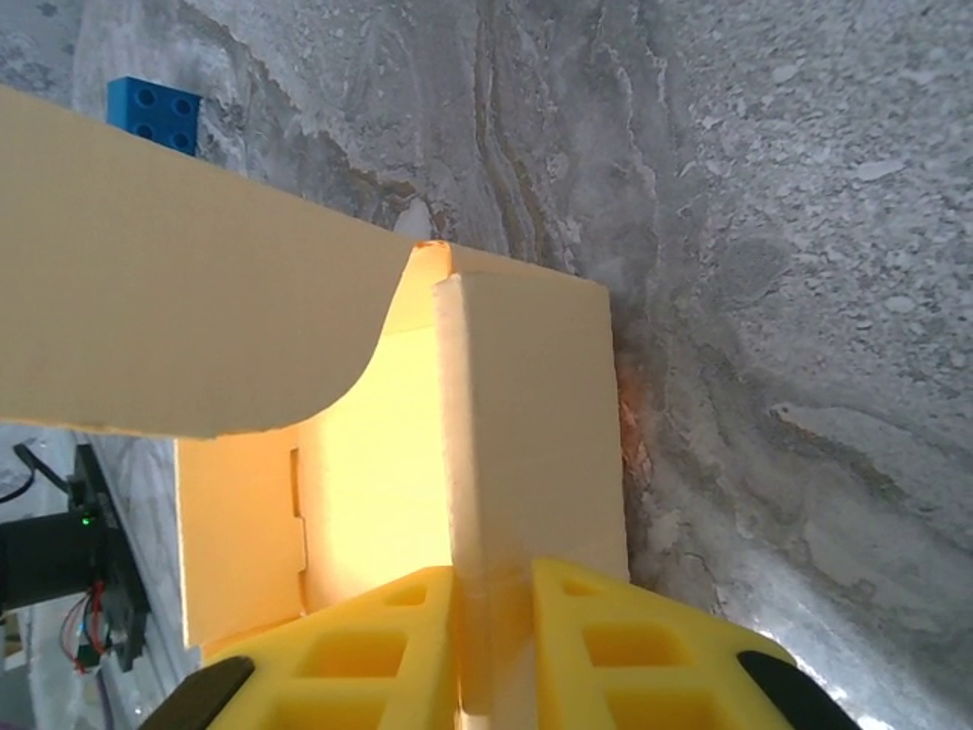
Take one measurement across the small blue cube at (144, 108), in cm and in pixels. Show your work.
Physical size: about 4.3 cm
Edge pixels: (107, 96), (196, 126)
Size in pixels = sqrt((196 - 107)^2 + (126 - 96)^2) = 94 px
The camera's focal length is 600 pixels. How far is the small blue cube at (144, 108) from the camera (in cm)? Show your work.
Depth = focal length * physical size / size in pixels = 600 * 4.3 / 94 = 27.4 cm
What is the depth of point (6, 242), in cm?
6.2
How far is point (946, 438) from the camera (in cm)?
8.3
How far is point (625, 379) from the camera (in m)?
0.12
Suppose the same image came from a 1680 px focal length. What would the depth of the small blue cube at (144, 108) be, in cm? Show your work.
Depth = focal length * physical size / size in pixels = 1680 * 4.3 / 94 = 76.9 cm
